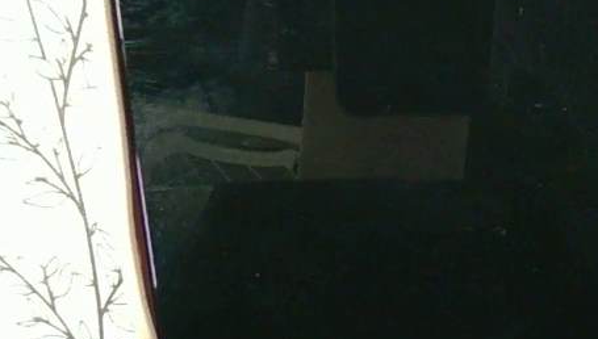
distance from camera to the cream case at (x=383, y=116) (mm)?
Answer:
Somewhere near 82 millimetres.
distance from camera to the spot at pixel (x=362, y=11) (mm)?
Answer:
Somewhere near 79 millimetres.
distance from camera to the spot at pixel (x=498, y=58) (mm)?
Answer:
Somewhere near 77 millimetres.
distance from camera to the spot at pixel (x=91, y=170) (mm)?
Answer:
Somewhere near 95 millimetres.
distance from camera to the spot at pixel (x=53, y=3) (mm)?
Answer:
Somewhere near 90 millimetres.
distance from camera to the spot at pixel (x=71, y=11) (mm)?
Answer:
Somewhere near 90 millimetres.
